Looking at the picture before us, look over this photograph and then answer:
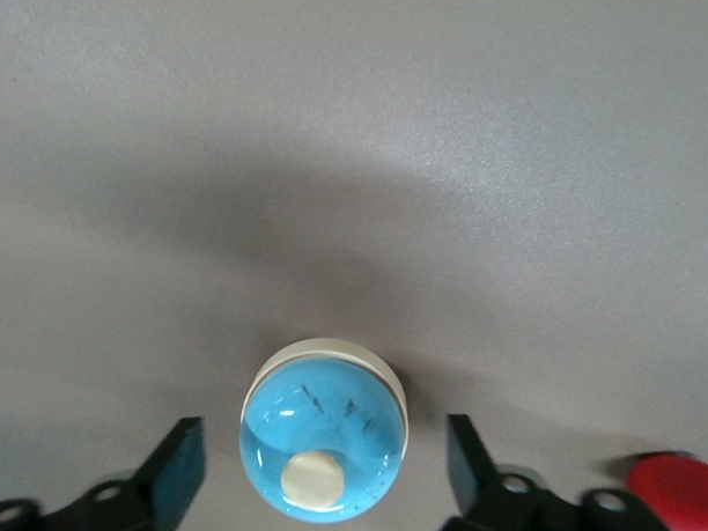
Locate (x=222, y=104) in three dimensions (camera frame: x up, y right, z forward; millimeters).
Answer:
(57, -46, 157)

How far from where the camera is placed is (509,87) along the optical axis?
0.496ft

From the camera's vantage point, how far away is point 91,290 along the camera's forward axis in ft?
0.562

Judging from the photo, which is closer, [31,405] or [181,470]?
[181,470]

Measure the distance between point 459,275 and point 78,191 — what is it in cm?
14.5

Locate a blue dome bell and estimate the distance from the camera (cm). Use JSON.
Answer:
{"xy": [325, 434], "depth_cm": 13.8}

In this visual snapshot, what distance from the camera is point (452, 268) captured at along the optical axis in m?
0.163

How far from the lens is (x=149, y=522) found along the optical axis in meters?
0.090

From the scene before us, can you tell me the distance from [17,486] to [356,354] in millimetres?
156

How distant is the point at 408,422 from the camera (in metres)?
0.175

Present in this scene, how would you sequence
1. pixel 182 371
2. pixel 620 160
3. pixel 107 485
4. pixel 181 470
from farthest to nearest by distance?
pixel 182 371
pixel 620 160
pixel 181 470
pixel 107 485

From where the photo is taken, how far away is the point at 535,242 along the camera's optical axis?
160 mm

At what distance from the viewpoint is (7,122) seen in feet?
0.530

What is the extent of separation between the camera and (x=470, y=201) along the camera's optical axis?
15.8 cm

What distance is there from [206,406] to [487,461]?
0.364 feet

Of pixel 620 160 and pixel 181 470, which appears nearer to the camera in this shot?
pixel 181 470

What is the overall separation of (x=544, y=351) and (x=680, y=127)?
9.1 centimetres

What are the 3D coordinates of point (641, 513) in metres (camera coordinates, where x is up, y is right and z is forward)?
(-0.053, 0.061, 0.095)
